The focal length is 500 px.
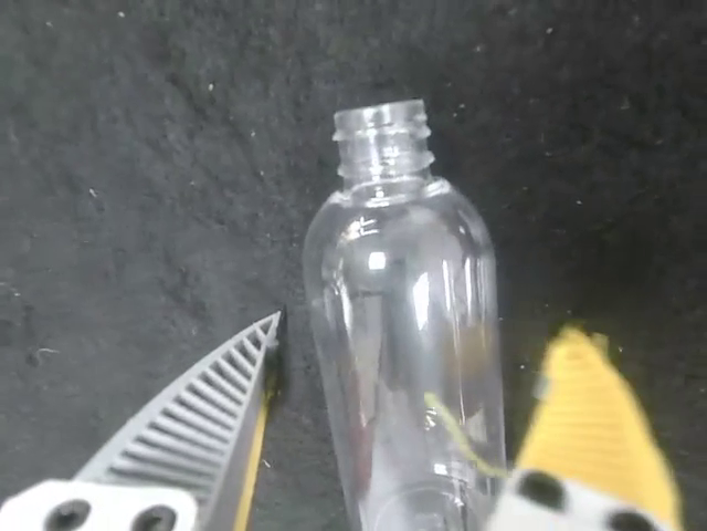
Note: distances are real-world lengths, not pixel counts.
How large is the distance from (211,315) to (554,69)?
107mm

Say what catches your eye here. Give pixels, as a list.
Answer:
- capless bottle [403, 333]

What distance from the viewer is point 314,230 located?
127mm

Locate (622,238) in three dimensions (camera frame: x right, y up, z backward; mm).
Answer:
(68, 5, -122)

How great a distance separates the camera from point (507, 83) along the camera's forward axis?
115mm

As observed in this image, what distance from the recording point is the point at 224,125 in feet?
0.41

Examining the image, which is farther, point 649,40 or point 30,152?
point 30,152

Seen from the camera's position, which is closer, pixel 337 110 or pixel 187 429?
pixel 187 429

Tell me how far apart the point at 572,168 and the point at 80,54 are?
124 millimetres

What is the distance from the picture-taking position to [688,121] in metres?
0.11

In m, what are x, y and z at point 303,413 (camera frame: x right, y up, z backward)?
(-0.011, -0.046, -0.150)

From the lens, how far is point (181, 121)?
128 mm

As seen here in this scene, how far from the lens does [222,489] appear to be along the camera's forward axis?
0.272 feet

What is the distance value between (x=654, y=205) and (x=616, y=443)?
0.196 ft

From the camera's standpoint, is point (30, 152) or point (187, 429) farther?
point (30, 152)

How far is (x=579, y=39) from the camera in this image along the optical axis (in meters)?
0.11

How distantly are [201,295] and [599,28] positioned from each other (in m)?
0.12

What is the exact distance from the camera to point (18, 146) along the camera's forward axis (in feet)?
0.45
